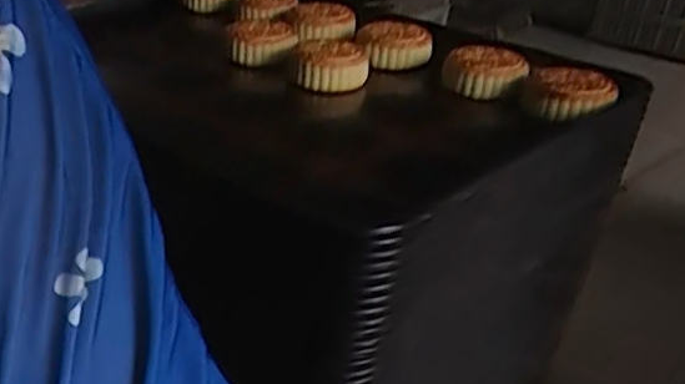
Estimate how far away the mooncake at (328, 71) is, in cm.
75.7
